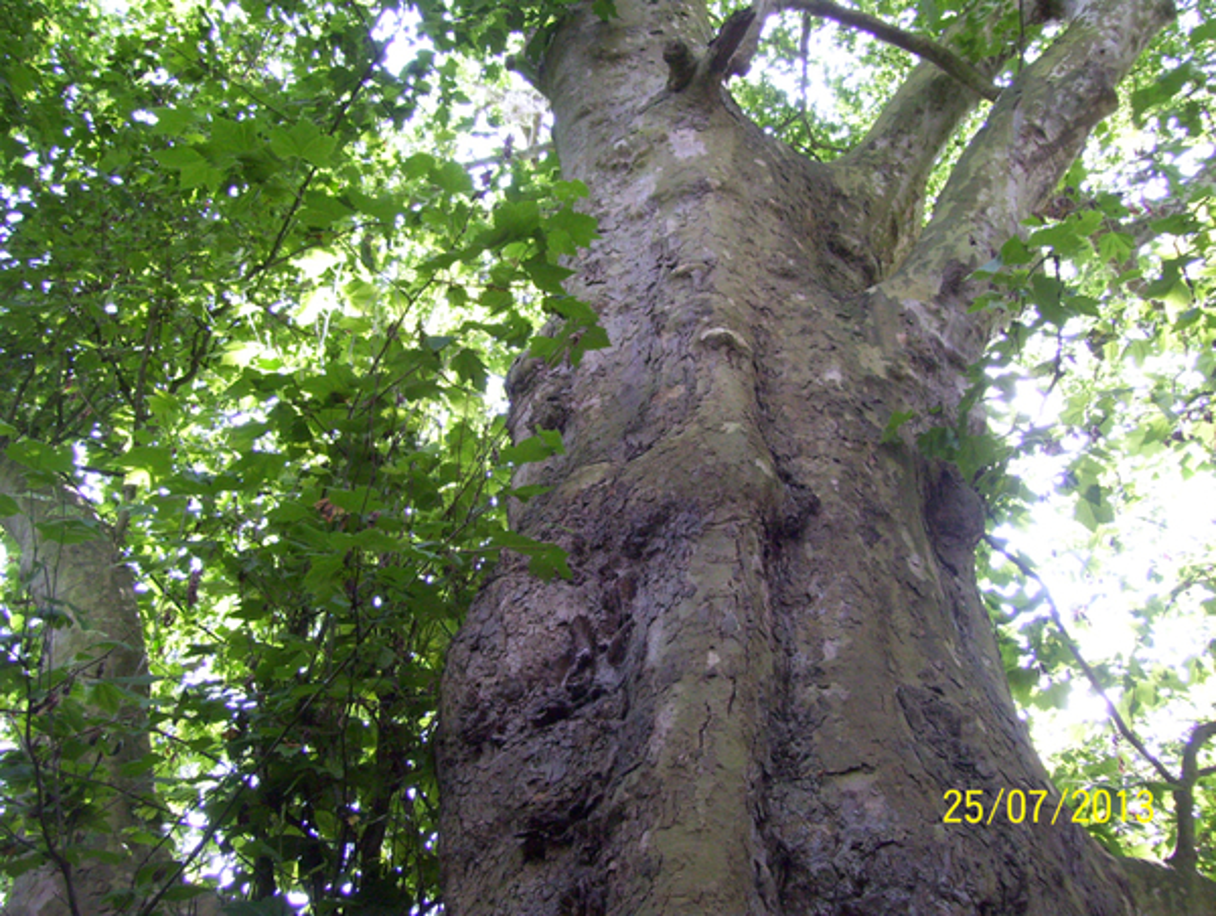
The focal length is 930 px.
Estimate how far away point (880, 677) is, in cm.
201.8
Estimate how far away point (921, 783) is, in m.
1.87
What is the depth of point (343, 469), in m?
2.56
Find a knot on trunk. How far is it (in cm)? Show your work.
Position in the image: (953, 517)
Edge pixels: (947, 465), (959, 570)
Size in the image = sqrt((959 - 947)^2 + (570 - 465)^2) = 106 px
True size: about 30.0 cm
Depth = focal length * true size / size in the image = 930 * 30.0 / 106 = 263.2 cm
